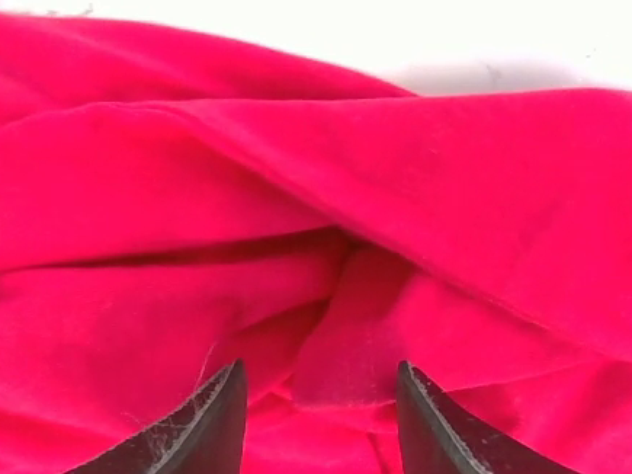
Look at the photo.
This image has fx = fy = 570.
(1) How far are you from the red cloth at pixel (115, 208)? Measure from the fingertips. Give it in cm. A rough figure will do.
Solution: 7 centimetres
